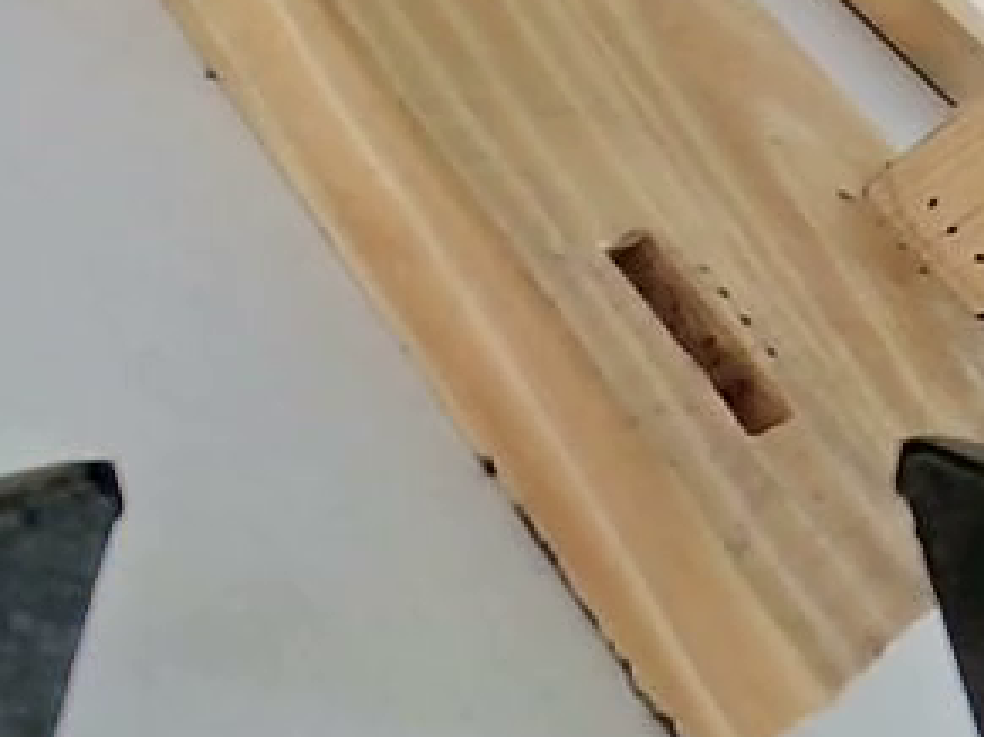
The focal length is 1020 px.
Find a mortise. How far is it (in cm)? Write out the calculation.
Pixel: (674, 295)
Opposite edges: (628, 237), (773, 423)
Size in the image = √((773 − 628)² + (423 − 237)²) = 236 px
True size ≈ 4.0 cm
Distance = focal length × true size ÷ size in the image = 1020 × 4.0 ÷ 236 = 17.3 cm
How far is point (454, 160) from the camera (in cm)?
15.7
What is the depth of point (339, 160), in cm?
16.2
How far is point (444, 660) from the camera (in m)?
0.130
